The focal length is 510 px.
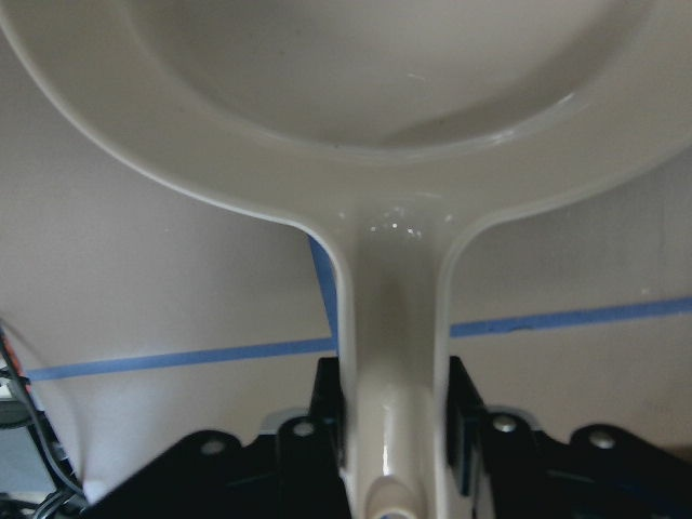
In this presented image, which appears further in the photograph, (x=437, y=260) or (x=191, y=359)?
(x=191, y=359)

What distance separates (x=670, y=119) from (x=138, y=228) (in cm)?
28.0

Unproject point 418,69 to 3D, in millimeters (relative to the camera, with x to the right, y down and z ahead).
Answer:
(23, -68, 181)

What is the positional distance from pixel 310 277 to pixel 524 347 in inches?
5.44

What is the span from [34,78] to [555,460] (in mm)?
158

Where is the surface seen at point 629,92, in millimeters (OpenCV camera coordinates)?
(86, -52, 158)

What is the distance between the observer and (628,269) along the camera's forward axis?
0.929 feet

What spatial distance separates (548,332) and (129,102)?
0.840ft

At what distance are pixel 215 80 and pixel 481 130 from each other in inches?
3.74

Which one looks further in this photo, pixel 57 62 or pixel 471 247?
pixel 471 247

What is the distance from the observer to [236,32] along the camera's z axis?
176mm

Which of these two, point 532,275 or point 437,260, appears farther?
point 532,275

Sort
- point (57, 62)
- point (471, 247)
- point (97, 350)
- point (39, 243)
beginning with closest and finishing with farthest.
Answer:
point (57, 62) → point (471, 247) → point (39, 243) → point (97, 350)

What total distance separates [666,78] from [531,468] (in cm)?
12.7

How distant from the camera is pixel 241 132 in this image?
174 millimetres

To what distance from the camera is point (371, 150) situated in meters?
0.180

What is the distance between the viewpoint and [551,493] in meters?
0.086

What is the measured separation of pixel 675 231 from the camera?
272mm

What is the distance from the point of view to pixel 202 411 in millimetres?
363

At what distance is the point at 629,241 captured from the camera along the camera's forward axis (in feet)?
0.908

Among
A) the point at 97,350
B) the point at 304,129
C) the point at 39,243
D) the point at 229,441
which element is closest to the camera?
the point at 229,441

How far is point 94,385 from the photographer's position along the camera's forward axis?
367 mm

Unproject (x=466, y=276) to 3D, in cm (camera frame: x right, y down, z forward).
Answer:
(6.6, 1.1, 29.7)
